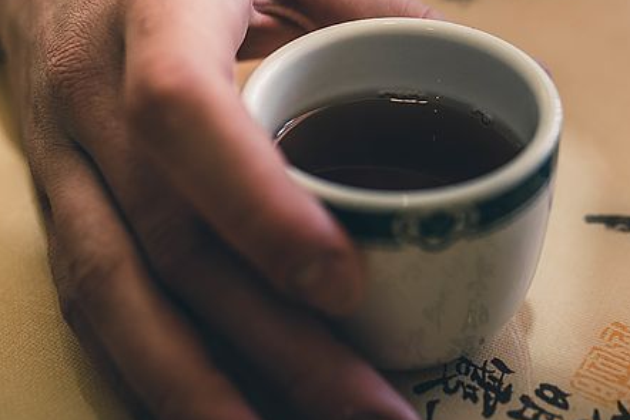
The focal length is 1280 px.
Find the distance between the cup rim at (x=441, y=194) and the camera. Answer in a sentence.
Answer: Relative to the camera, the cup rim at (x=441, y=194) sits at a depth of 0.268m.
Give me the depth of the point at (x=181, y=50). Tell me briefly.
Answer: The point at (x=181, y=50) is at a depth of 0.281m.
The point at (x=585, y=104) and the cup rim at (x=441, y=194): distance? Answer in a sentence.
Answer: Measured in 3D, the distance from the point at (x=585, y=104) to the cup rim at (x=441, y=194) is 0.144m.
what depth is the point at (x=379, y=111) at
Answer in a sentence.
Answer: The distance between the camera and the point at (x=379, y=111) comes out to 0.325m.
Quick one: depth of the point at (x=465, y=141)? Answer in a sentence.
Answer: The distance between the camera and the point at (x=465, y=141) comes out to 0.318m.
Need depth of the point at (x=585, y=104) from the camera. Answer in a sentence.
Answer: The z-distance from the camera to the point at (x=585, y=104) is 0.402m.
